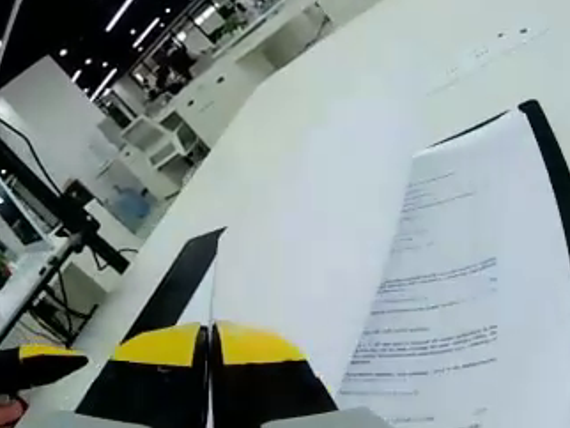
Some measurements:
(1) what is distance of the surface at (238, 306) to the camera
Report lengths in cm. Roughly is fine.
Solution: 34 centimeters, roughly.
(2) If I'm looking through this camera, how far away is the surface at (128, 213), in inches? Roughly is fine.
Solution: Maybe 149 inches.
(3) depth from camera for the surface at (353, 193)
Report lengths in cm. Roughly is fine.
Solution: Estimated at 34 centimeters.
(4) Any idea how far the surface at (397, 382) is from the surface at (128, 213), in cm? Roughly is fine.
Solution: Close to 401 centimeters.
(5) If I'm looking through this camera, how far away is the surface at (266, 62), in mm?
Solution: I'd estimate 2804 millimeters.
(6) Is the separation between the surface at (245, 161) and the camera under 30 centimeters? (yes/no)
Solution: No
